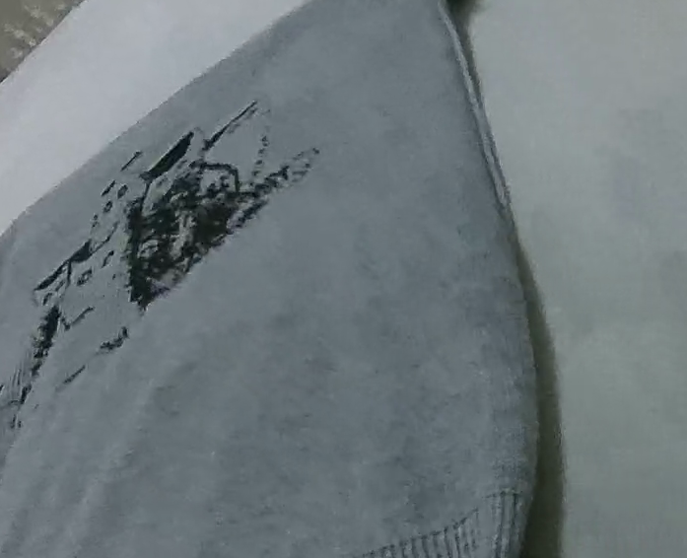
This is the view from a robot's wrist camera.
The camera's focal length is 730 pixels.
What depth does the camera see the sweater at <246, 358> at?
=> 9.7 in or so.
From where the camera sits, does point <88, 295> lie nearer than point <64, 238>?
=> Yes
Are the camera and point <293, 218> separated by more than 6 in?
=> Yes
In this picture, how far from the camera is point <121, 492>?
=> 9.8 in.
